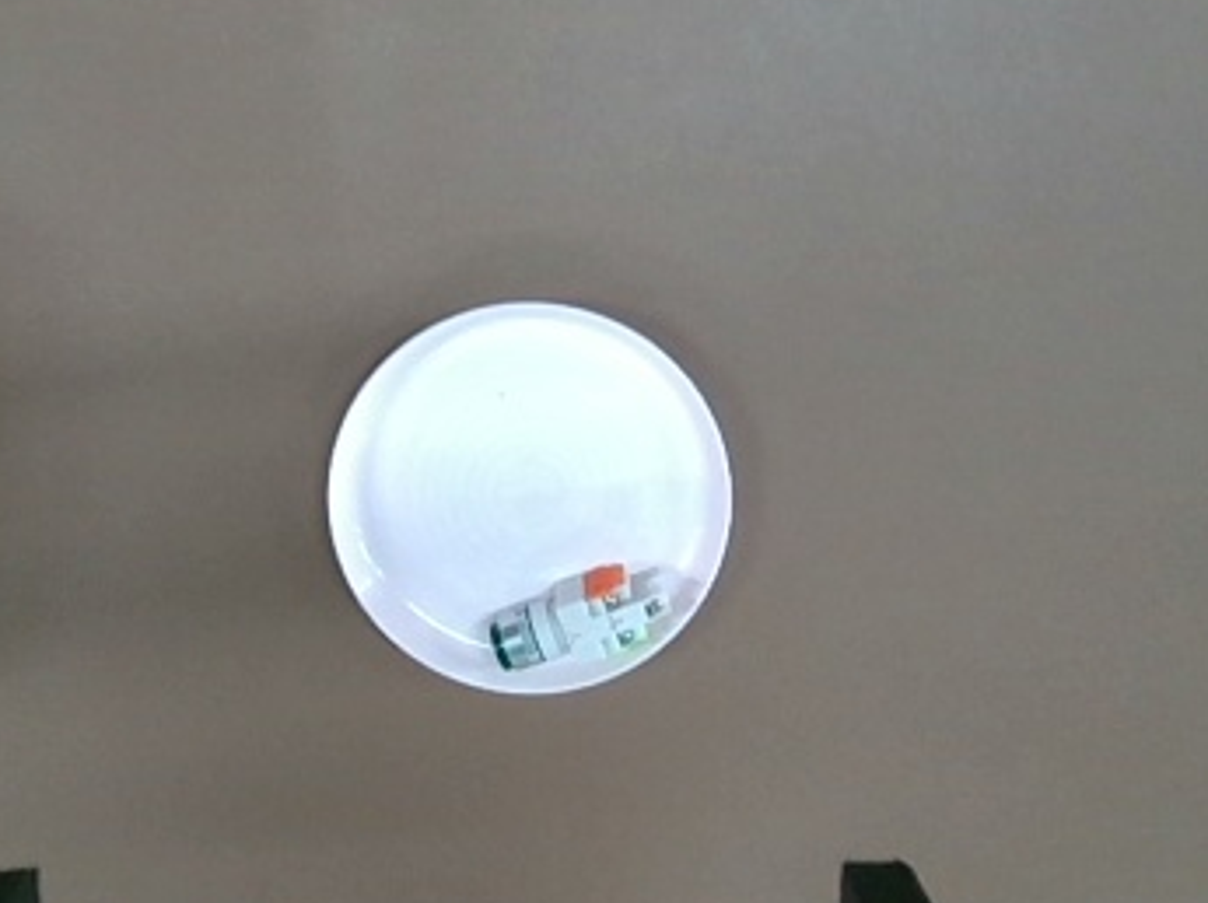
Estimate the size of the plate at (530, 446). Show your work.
Real size ≈ 18.3 cm
Edge pixels: (330, 498), (730, 498)
Size in the image = 730 - 330 = 400 px
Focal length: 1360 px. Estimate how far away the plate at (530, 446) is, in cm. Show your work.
Distance from the camera = focal length · real size / size in the image = 1360 · 18.3 / 400 = 62.2 cm
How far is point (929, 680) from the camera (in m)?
0.648
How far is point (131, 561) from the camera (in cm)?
65.1
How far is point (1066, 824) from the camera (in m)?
0.659
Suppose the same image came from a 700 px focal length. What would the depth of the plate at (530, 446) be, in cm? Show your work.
Distance from the camera = focal length · real size / size in the image = 700 · 18.3 / 400 = 32.0 cm
